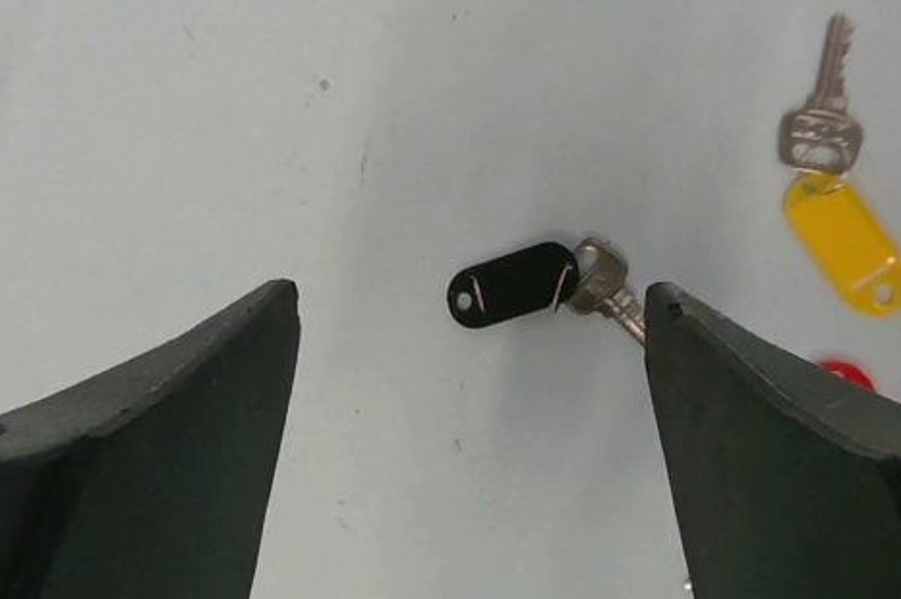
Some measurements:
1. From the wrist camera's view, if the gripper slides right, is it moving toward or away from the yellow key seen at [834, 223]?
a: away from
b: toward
b
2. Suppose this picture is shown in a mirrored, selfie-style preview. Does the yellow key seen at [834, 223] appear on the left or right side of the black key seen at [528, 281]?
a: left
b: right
a
